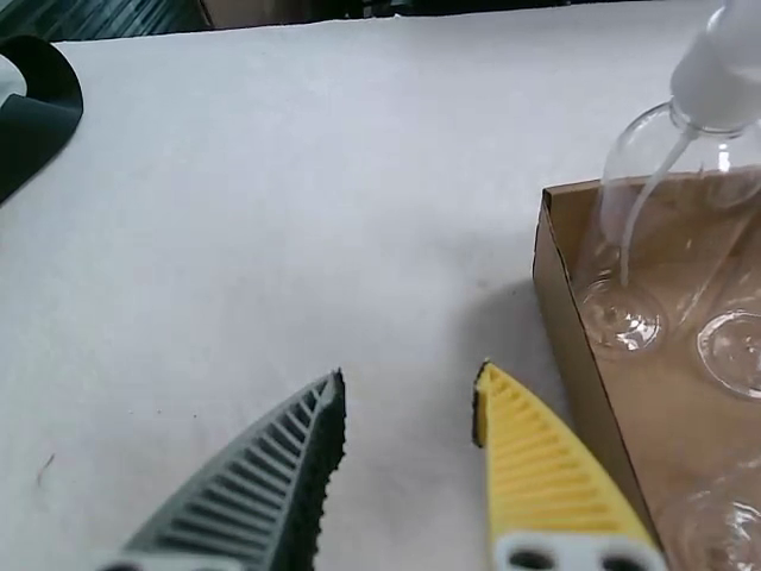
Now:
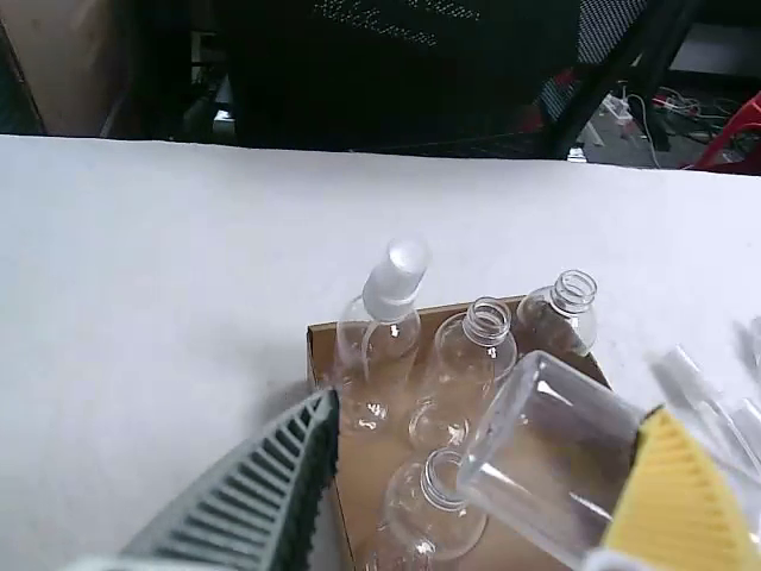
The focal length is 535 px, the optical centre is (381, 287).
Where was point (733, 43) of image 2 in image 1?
out of view
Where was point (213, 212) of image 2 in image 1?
[398, 90]
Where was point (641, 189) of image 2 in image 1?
out of view
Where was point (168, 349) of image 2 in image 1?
[351, 239]
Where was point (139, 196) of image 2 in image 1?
[316, 79]
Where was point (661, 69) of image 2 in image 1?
out of view
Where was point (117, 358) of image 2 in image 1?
[293, 248]
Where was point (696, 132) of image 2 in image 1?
out of view
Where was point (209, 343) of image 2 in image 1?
[400, 233]
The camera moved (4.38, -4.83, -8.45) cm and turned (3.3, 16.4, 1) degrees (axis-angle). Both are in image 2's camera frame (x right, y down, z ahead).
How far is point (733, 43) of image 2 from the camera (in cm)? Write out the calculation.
In image 1: out of view, so can't triangulate
Depth ≈ 254.6 cm
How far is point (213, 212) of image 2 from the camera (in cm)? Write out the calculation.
In image 1: (398, 90)
Lens distortion: small
Corrected for the turn = (398, 90) rotated by (-3.3, -16.4, -1) degrees = (240, 120)
Parallax in y = 120 - 212 = -92 px
Pixels from centre = 120 - 287 = -167 px
Depth = (focal length × move down - pixels from centre × move ahead) / parallax = (535 × (-4.83) - (-167) × (-8.45)) / (-92) = (-2584.05 - 1411.15) / (-92) = -3995.2 / (-92) = 43.4 cm
